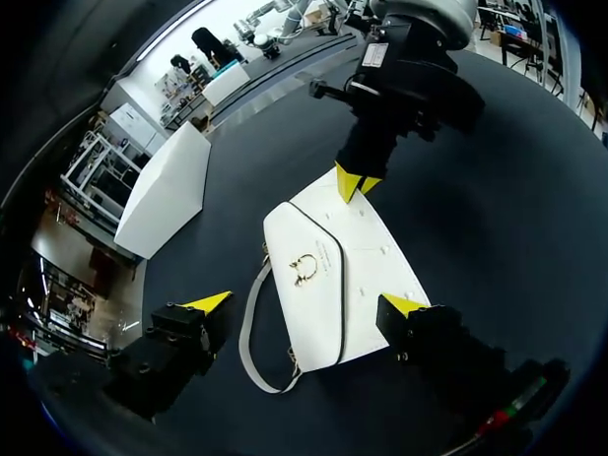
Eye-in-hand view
1. The spot at (418, 194) or the gold clasp at pixel (304, 269), which one's closer?
The gold clasp at pixel (304, 269)
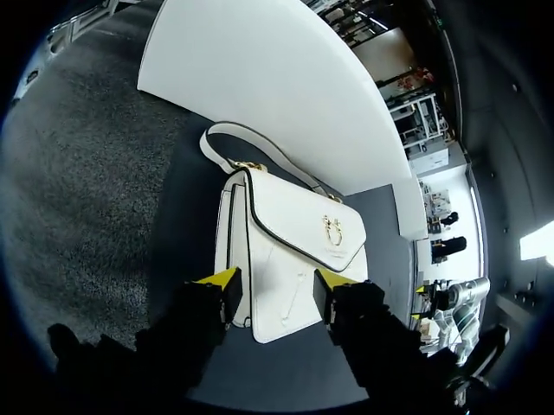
2. The spot at (326, 303) or the strap at pixel (274, 154), which one's closer?
The spot at (326, 303)
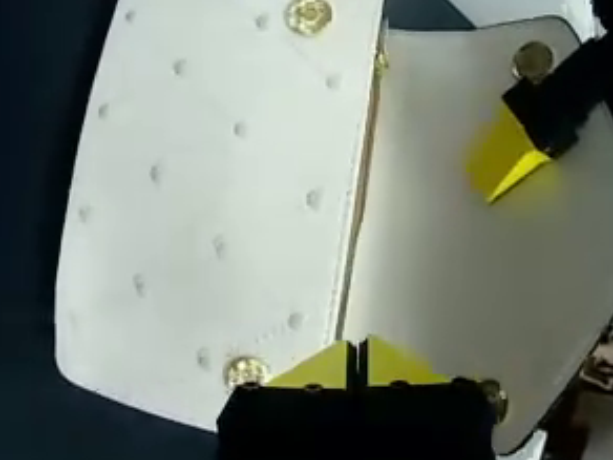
3. The brass snap at pixel (530, 55) or the spot at (410, 194), which one's closer?
The brass snap at pixel (530, 55)
